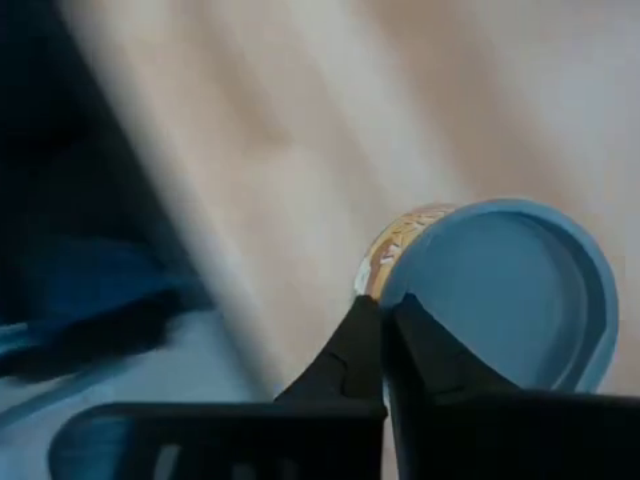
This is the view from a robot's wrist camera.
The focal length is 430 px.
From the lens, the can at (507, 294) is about 11.7 cm away.
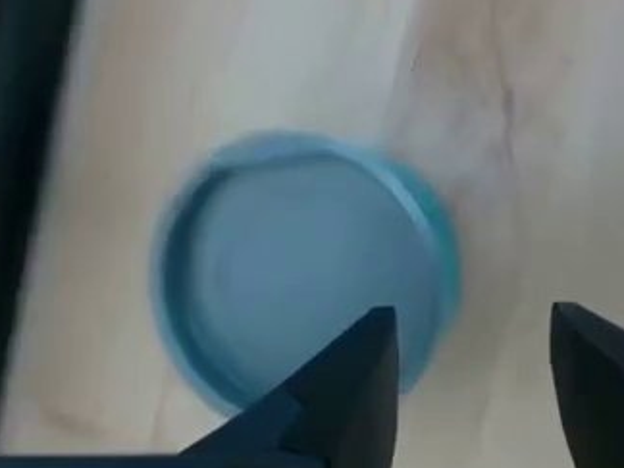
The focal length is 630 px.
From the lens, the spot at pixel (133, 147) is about 18.6 cm away.
